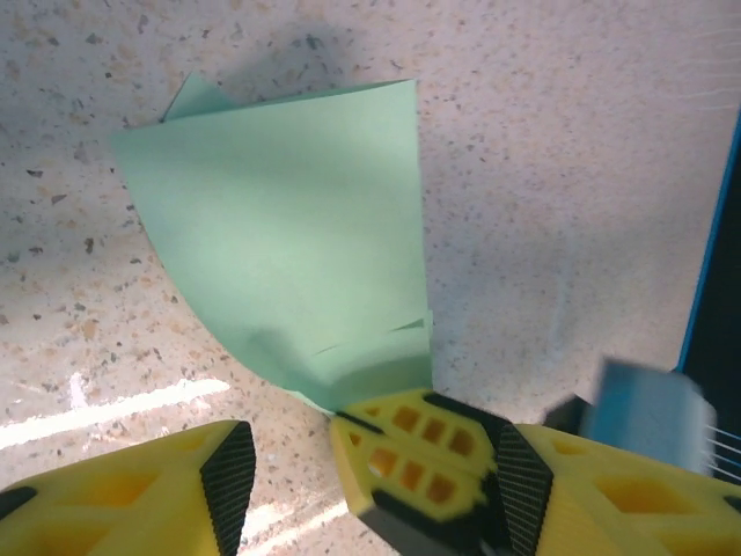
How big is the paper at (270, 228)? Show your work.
Real span ≈ 10.4 cm
Edge pixels: (262, 104), (282, 387)
Apparent span = √((282 - 262)² + (387 - 104)²) = 284 px
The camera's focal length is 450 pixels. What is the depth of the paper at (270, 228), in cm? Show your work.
Distance from the camera = focal length × real span / apparent span = 450 × 10.4 / 284 = 16.5 cm
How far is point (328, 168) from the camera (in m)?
0.16
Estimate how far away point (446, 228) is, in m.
0.22
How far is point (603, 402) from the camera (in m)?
0.12
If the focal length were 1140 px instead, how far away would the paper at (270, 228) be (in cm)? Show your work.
Distance from the camera = focal length × real span / apparent span = 1140 × 10.4 / 284 = 41.7 cm
